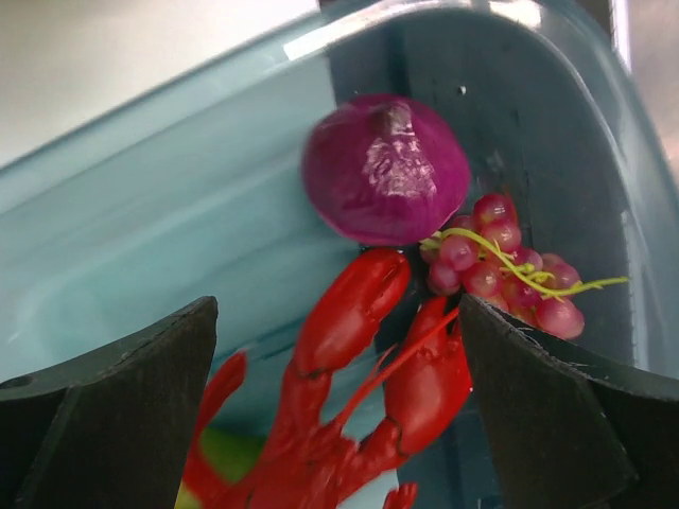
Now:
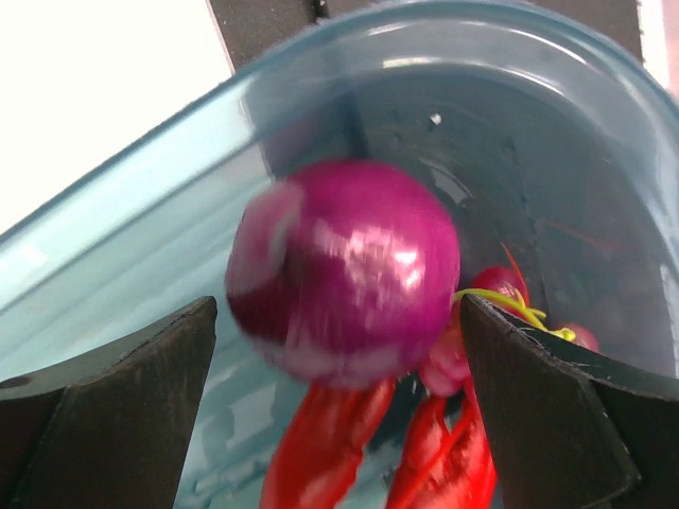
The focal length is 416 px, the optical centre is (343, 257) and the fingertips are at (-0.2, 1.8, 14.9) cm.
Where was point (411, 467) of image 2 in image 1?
[412, 339]
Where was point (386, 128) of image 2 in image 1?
[426, 86]
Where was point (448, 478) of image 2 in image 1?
[440, 353]
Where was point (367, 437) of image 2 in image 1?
[383, 312]
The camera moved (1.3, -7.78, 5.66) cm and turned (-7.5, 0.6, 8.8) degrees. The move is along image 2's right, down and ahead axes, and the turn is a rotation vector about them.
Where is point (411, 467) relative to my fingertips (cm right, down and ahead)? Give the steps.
In image 1: (412, 339)
Lens distortion: small
Without the rotation = (412, 339) rotated by (7.5, -0.6, -8.8) degrees = (414, 273)
Shift in y = 273 − 467 = -194 px
Pixels from centre = 273 − 257 = 16 px
Depth = (focal length × move down − pixels from centre × move ahead) ÷ shift = (416 × (-7.78) − 16 × 5.66) ÷ (-194) = (-3236.48 − 90.56) ÷ (-194) = -3327.04 ÷ (-194) = 17.1 cm
Right of the camera = (x − centre x) × depth ÷ focal length = (411 − 343) × 17.1 ÷ 416 = 2.8 cm
Down from the camera = (y − centre y) × depth ÷ focal length = (467 − 257) × 17.1 ÷ 416 = 8.6 cm
Offset = (right, down, depth) − fingertips = (2.8, 8.6, 17.1) − (-0.2, 1.8, 14.9) = (3.0, 6.8, 2.2) cm
Would closing now pinch that exact spot? no
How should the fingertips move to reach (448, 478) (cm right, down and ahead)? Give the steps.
In image 1: (440, 353)
Lens distortion: small
Without the rotation = (440, 353) rotated by (7.5, -0.6, -8.8) degrees = (443, 282)
Shift in y = 282 − 478 = -196 px
Pixels from centre = 282 − 257 = 25 px
Depth = (focal length × move down − pixels from centre × move ahead) ÷ shift = (416 × (-7.78) − 25 × 5.66) ÷ (-196) = (-3236.48 − 141.5) ÷ (-196) = -3377.98 ÷ (-196) = 17.2 cm
Right of the camera = (x − centre x) × depth ÷ focal length = (448 − 343) × 17.2 ÷ 416 = 4.3 cm
Down from the camera = (y − centre y) × depth ÷ focal length = (478 − 257) × 17.2 ÷ 416 = 9.1 cm
Offset = (right, down, depth) − fingertips = (4.3, 9.1, 17.2) − (-0.2, 1.8, 14.9) = (4.5, 7.3, 2.3) cm
Would closing now pinch that exact spot? no
